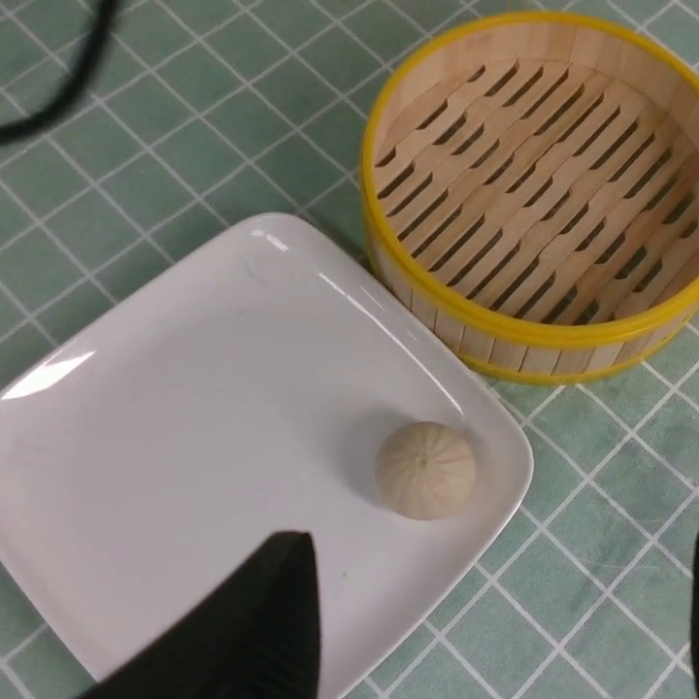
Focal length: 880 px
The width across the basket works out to 228 millimeters.
